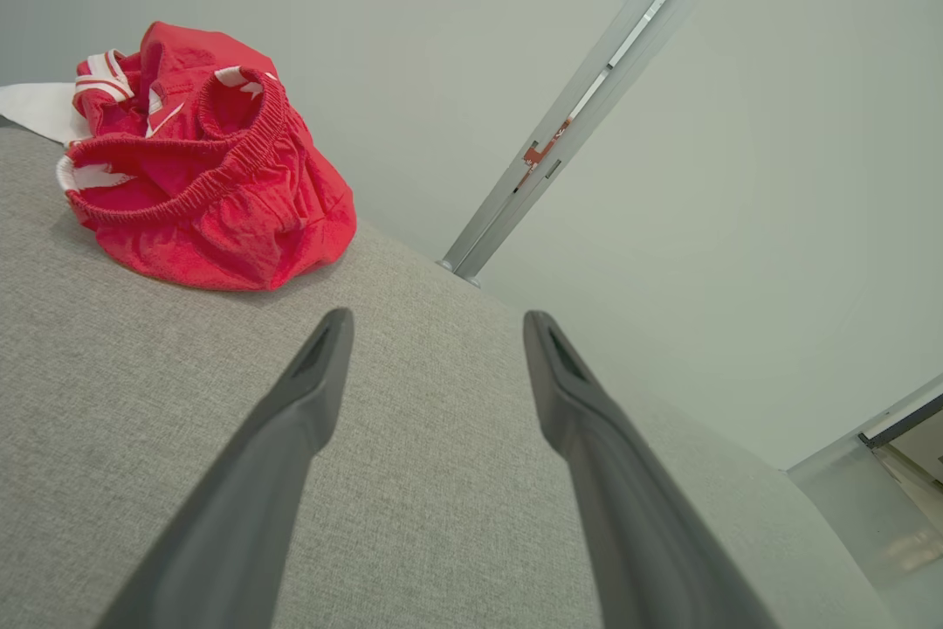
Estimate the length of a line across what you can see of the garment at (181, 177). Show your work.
Actual span ≈ 13.8 cm
Opposite edges: (95, 231), (292, 109)
Span in pixels = √((292 − 95)² + (231 − 109)²) = 232 px
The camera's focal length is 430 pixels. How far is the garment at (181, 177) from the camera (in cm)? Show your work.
Distance from the camera = focal length × actual span / span in pixels = 430 × 13.8 / 232 = 25.6 cm
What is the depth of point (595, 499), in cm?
6.7
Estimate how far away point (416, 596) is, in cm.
20.1
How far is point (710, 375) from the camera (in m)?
0.883
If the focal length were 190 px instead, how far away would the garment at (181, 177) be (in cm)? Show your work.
Distance from the camera = focal length × actual span / span in pixels = 190 × 13.8 / 232 = 11.3 cm
